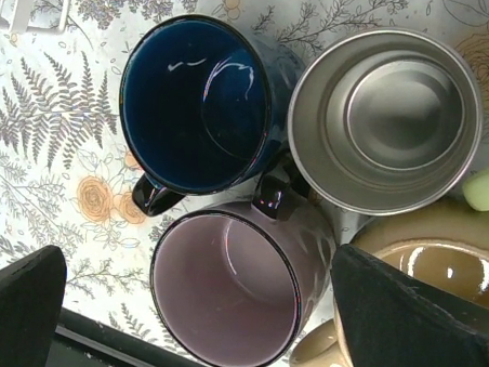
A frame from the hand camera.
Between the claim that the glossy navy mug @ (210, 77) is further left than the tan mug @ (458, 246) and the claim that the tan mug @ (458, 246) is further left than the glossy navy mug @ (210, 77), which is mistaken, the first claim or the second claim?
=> The second claim
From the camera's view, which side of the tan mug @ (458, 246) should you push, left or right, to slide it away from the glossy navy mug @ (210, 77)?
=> Left
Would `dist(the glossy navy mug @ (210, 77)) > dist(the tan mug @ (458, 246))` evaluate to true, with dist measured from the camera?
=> Yes
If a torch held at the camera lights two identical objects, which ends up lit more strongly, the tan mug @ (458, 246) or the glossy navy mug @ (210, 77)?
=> The tan mug
